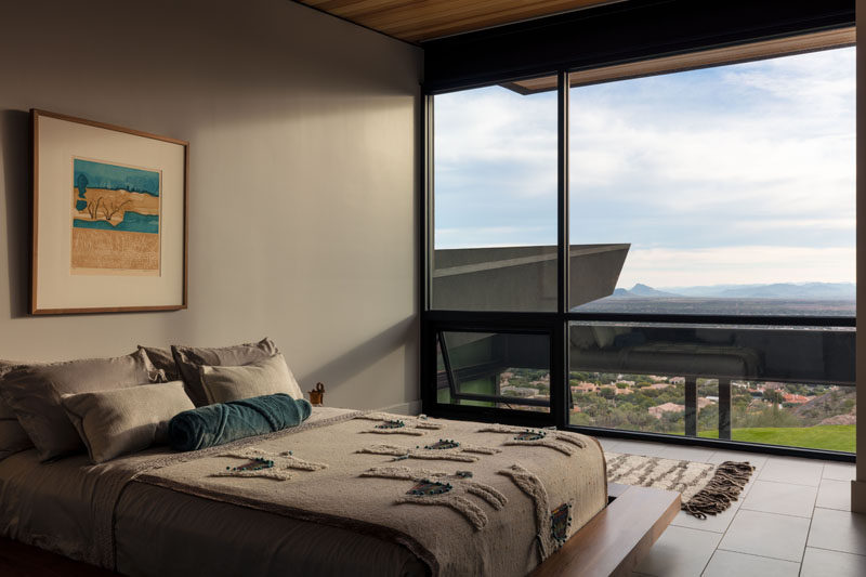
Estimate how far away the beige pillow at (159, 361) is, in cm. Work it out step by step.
Opposite edges: (137, 345), (181, 379)
Actual size ~ 26.9 cm
Size in the image = sqrt((181 - 137)**2 + (379 - 345)**2) = 56 px
Focal length ~ 750 px
Distance from the camera = focal length * actual size / size in the image = 750 * 26.9 / 56 = 360.3 cm
